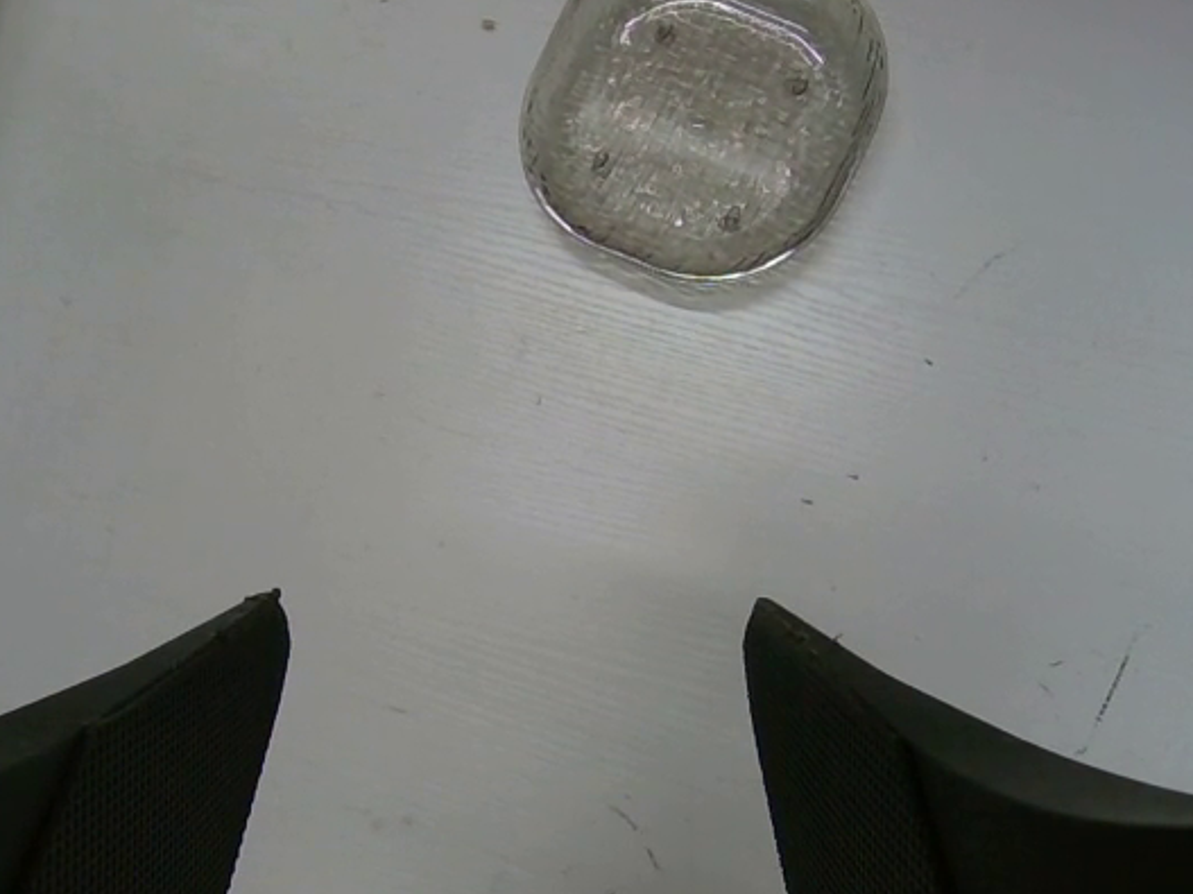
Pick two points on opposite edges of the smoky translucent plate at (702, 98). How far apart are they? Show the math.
Actual size ≈ 15.6 cm
Edges: (524, 122), (877, 122)
Size in the image = 877 - 524 = 353 px
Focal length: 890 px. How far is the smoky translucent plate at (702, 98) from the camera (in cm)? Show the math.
Depth = focal length * actual size / size in the image = 890 * 15.6 / 353 = 39.3 cm
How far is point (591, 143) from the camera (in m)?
0.40
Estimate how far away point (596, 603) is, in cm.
40.0
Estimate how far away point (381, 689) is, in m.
0.42
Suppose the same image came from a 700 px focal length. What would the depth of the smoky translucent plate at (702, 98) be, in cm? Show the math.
Depth = focal length * actual size / size in the image = 700 * 15.6 / 353 = 30.9 cm
